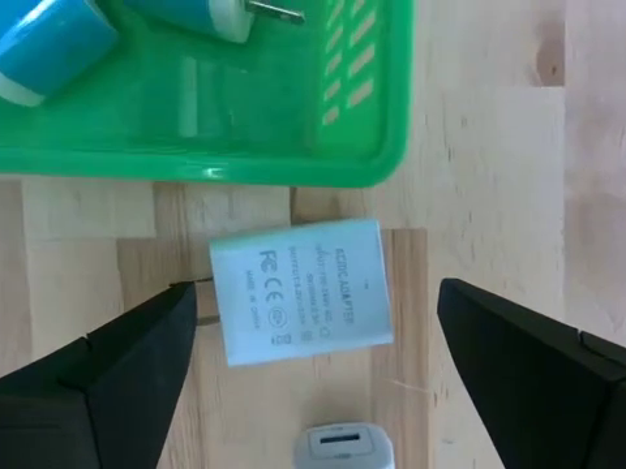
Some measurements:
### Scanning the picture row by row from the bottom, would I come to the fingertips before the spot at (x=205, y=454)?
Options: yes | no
no

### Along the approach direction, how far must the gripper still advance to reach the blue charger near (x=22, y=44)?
0.020 m

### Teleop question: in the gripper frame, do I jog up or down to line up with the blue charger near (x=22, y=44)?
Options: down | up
up

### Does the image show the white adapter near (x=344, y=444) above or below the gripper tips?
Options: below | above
below

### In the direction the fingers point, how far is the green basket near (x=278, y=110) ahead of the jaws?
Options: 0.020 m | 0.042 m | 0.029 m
0.042 m

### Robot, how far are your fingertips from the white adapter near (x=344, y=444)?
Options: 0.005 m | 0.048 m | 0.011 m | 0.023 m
0.048 m

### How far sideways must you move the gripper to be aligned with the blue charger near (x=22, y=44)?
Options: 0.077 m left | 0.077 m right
0.077 m left

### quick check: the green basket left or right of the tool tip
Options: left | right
left

